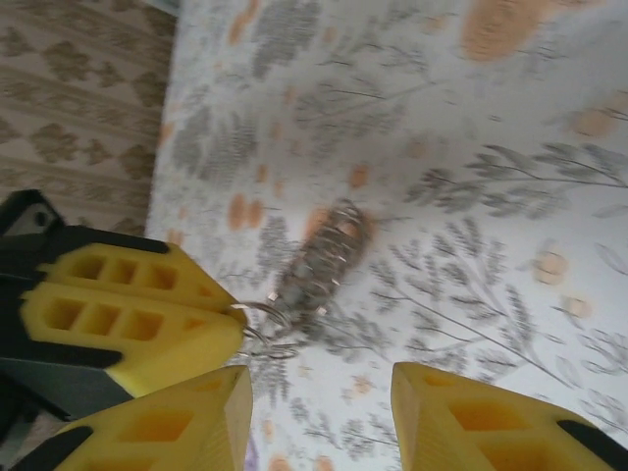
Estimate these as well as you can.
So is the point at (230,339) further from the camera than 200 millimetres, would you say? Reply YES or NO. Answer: NO
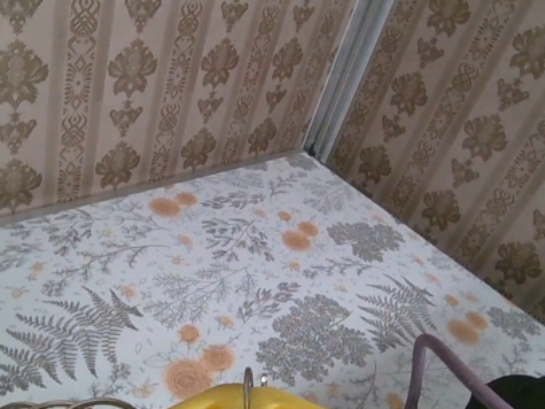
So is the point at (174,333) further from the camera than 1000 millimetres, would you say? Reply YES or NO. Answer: NO
